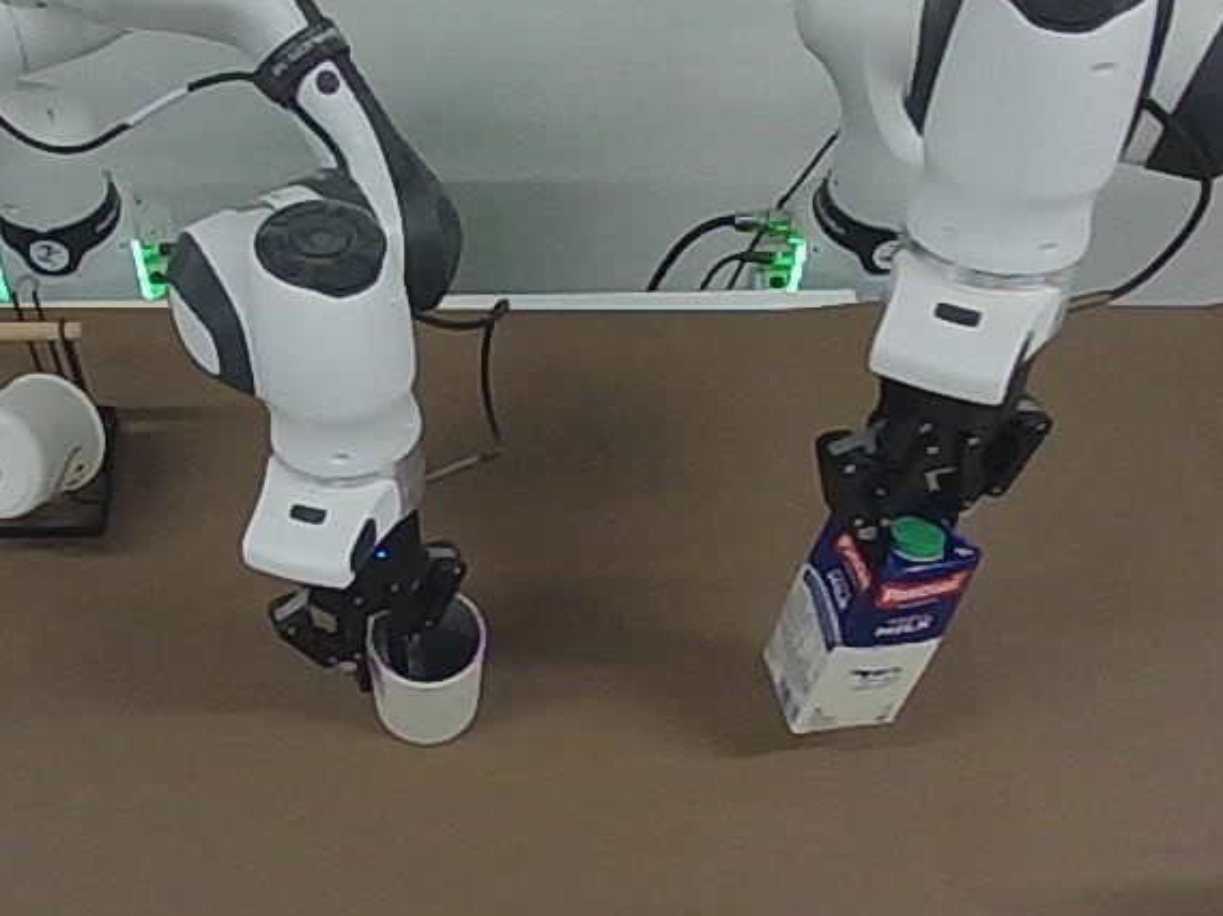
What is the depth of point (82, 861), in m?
0.920
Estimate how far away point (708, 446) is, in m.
1.154
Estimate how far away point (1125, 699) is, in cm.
100.6
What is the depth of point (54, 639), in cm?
102.4
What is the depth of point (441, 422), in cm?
116.7
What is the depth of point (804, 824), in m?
0.945
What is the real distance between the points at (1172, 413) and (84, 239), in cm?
102.4
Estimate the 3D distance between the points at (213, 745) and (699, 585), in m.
0.404
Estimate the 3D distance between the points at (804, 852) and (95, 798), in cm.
50.8
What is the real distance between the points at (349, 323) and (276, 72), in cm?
22.3
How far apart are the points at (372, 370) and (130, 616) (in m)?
0.435
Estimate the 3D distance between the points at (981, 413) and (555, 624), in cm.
42.7
